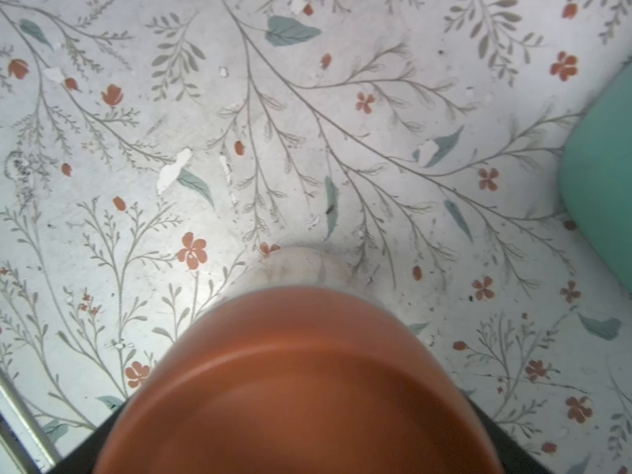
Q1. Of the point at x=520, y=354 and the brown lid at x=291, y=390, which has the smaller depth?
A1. the brown lid at x=291, y=390

